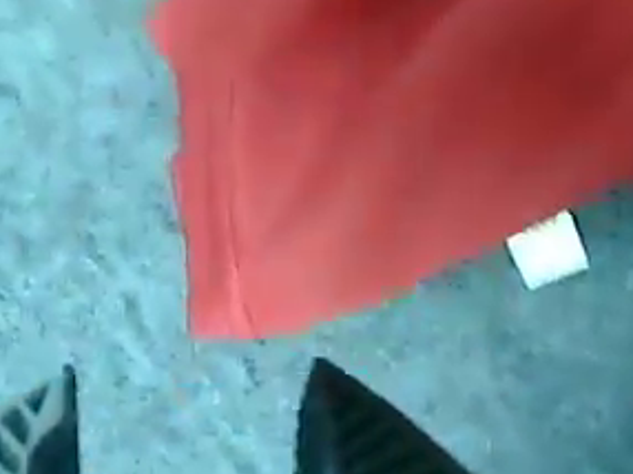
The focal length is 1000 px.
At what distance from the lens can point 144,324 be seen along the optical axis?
24.4cm

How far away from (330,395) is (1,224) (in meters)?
0.142

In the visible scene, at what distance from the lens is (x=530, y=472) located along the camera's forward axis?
23.5cm

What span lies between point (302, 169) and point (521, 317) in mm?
59

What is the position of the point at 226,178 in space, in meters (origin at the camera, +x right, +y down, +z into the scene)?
(-0.020, -0.013, 0.225)

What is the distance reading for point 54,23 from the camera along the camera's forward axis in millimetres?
236

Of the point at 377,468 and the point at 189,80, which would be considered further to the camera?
the point at 189,80

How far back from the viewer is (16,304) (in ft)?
0.805

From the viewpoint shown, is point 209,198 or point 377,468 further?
point 209,198

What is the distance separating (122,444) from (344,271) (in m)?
0.076

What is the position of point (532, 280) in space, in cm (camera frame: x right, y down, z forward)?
(4.6, 0.9, 23.2)

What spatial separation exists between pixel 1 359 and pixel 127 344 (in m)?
0.034

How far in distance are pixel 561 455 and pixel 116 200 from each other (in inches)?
4.56

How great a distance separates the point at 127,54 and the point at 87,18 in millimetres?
13

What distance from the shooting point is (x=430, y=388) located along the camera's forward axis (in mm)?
236

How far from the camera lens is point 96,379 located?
0.246m

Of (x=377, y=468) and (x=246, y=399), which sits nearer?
(x=377, y=468)

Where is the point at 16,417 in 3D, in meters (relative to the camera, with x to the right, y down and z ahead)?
(-0.035, 0.021, 0.116)

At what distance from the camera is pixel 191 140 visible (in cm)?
23.3

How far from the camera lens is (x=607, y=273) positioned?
0.233 metres

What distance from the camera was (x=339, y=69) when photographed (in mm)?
221
